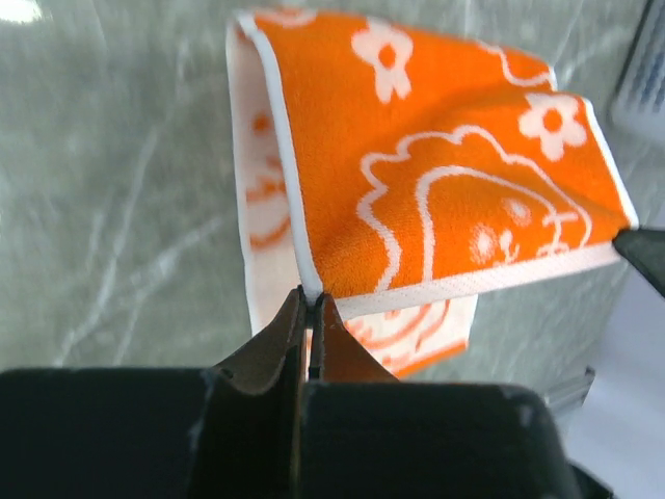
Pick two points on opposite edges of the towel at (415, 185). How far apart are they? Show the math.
Real size ≈ 22.9 cm
Endpoints: (238, 198), (616, 172)
Size in the image = √((616 - 238)² + (198 - 172)²) = 379 px
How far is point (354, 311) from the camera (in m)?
0.16
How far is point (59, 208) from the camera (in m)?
0.20
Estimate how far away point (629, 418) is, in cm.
69.7
